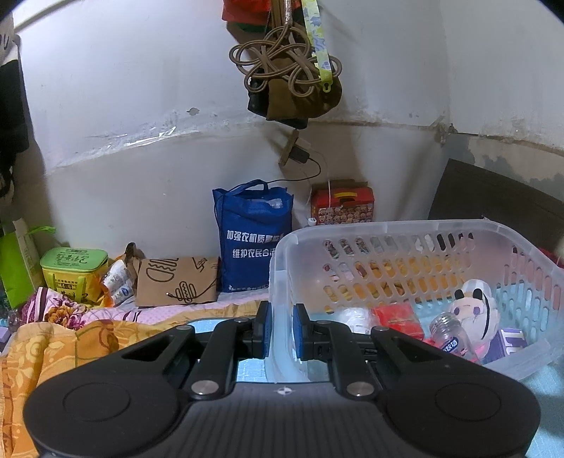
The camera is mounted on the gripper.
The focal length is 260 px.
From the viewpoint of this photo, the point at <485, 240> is 24.2 cm away.
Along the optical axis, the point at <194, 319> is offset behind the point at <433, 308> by 46.3 cm.
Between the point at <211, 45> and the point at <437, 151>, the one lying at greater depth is the point at <437, 151>.
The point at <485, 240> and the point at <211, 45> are 92.6 cm apart.
